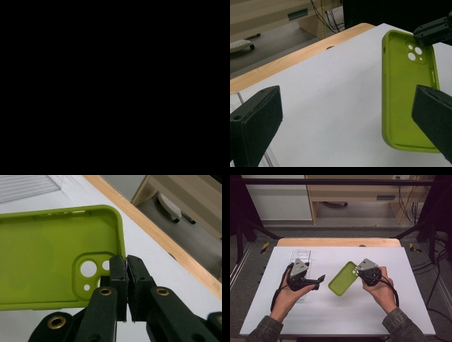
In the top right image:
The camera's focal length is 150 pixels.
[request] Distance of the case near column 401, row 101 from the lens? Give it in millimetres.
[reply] Approximately 188 millimetres
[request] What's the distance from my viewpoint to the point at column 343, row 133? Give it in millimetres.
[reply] Approximately 273 millimetres
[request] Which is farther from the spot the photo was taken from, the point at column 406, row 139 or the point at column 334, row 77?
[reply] The point at column 334, row 77
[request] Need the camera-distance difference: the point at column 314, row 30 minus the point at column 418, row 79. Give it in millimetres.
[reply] Approximately 1641 millimetres
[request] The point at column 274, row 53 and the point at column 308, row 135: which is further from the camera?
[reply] The point at column 274, row 53
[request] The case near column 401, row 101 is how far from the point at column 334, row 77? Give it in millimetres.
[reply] Approximately 220 millimetres
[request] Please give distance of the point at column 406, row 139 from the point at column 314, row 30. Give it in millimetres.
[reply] Approximately 1869 millimetres
